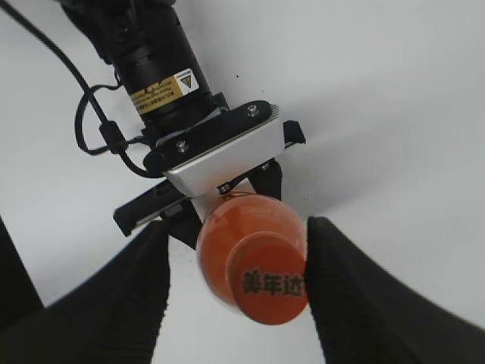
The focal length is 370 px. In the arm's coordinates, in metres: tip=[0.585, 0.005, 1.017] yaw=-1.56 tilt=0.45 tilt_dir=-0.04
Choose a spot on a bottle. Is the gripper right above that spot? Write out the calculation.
Bottle: at (251, 242)
Going straight down, the gripper lands at: (239, 241)
Offset right in the image ≈ 0.005 m
Offset up in the image ≈ 0.000 m
Image right, in the arm's axes = (cos(yaw), sin(yaw)) = (cos(-1.56), sin(-1.56)) = (0.011, -1.000)
Image up, in the arm's axes = (-sin(yaw), cos(yaw)) = (1.000, 0.011)
Move = offset right * image right + offset up * image up = 0.005 * (0.011, -1.000) + 0.000 * (1.000, 0.011) = (0.000, -0.005) m
New position = tip + move = (0.585, 0.005) + (0.000, -0.005) = (0.585, 0.000) m
Distance to move = sqrt(0.000^2 + (-0.005)^2) = 0.005 m
Lined up (within 0.02 m)? 0.005 < 0.02, so yes
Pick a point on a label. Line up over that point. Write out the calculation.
Label: at (183, 83)
Going straight down, the gripper lands at: (239, 241)
Offset right in the image ≈ -0.032 m
Offset up in the image ≈ 0.086 m
Image right, in the arm's axes = (cos(yaw), sin(yaw)) = (cos(-1.56), sin(-1.56)) = (0.011, -1.000)
Image up, in the arm's axes = (-sin(yaw), cos(yaw)) = (1.000, 0.011)
Move = offset right * image right + offset up * image up = -0.032 * (0.011, -1.000) + 0.086 * (1.000, 0.011) = (0.086, 0.033) m
New position = tip + move = (0.585, 0.005) + (0.086, 0.033) = (0.671, 0.038) m
Distance to move = sqrt(0.086^2 + 0.033^2) = 0.092 m
Lined up already (within 0.02 m)? 0.092 >= 0.02, so no
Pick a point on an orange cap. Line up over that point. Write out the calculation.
Orange cap: at (267, 268)
Going straight down, the gripper lands at: (239, 241)
Offset right in the image ≈ 0.010 m
Offset up in the image ≈ -0.008 m
Image right, in the arm's axes = (cos(yaw), sin(yaw)) = (cos(-1.56), sin(-1.56)) = (0.011, -1.000)
Image up, in the arm's axes = (-sin(yaw), cos(yaw)) = (1.000, 0.011)
Move = offset right * image right + offset up * image up = 0.010 * (0.011, -1.000) + (-0.008) * (1.000, 0.011) = (-0.008, -0.010) m
New position = tip + move = (0.585, 0.005) + (-0.008, -0.010) = (0.577, -0.005) m
Distance to move = sqrt((-0.008)^2 + (-0.010)^2) = 0.013 m
Lined up already (within 0.02 m)? 0.013 < 0.02, so yes
